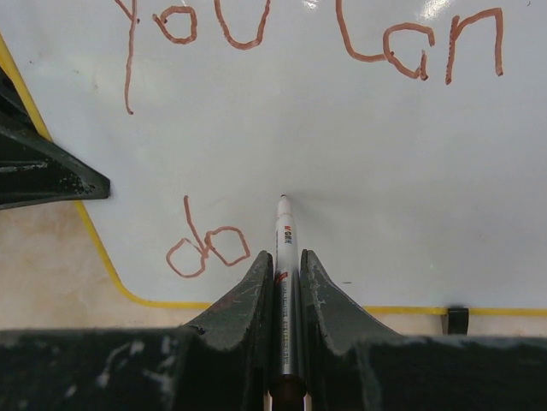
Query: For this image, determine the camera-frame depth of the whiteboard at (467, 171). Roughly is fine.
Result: 19cm
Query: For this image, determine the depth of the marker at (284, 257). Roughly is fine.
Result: 15cm
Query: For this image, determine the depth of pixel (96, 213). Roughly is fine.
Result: 26cm
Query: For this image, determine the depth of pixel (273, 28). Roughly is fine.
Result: 17cm
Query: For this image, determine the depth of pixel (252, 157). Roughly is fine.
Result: 21cm
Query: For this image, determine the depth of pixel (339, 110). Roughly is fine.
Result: 19cm
